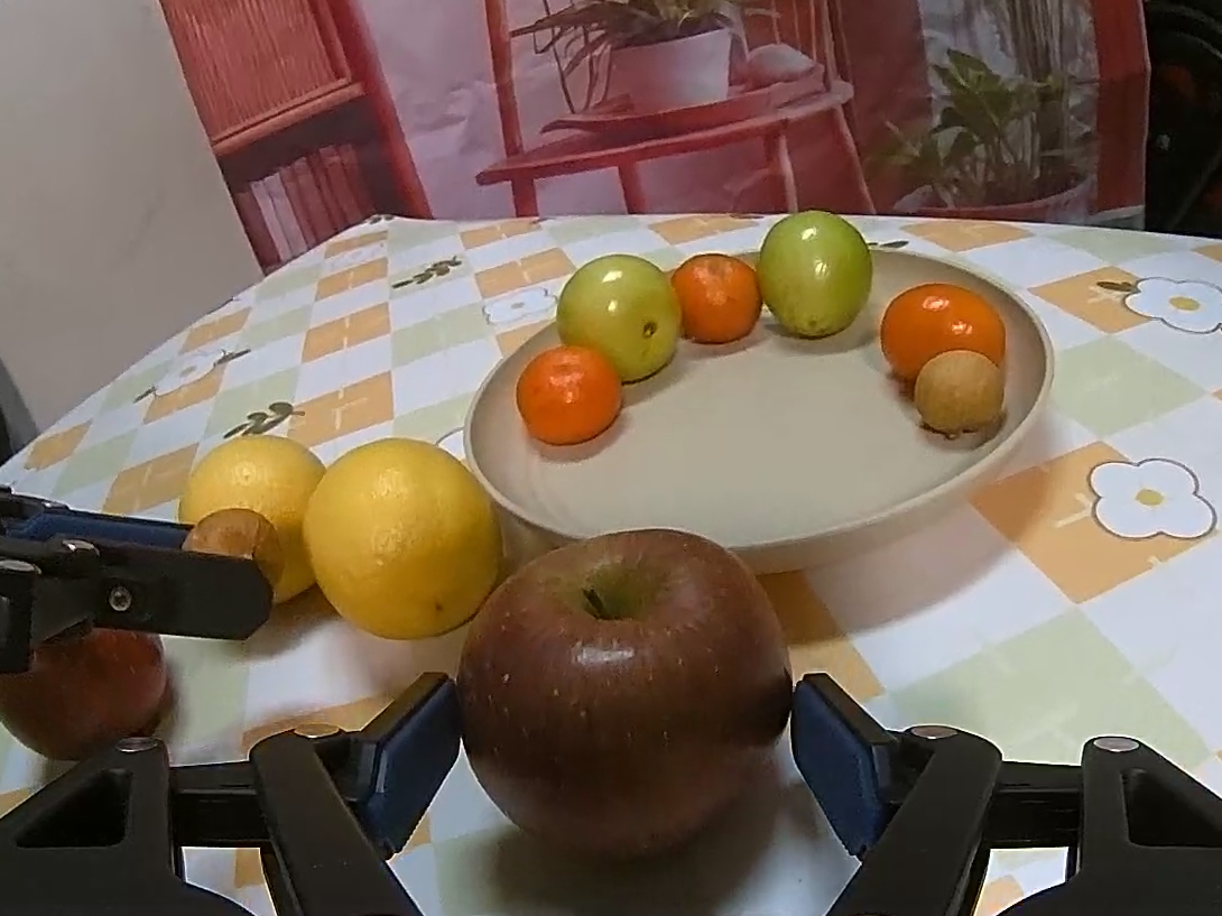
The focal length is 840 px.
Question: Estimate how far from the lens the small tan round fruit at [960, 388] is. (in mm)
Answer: Looks like 239mm.

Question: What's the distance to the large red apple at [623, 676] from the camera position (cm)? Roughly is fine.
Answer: Around 12cm.

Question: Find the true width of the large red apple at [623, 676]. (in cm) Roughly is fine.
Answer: 6cm, roughly.

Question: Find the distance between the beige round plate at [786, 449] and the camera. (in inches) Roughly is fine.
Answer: Depth: 11in.

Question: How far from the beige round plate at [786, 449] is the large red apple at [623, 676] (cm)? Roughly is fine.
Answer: They're about 16cm apart.

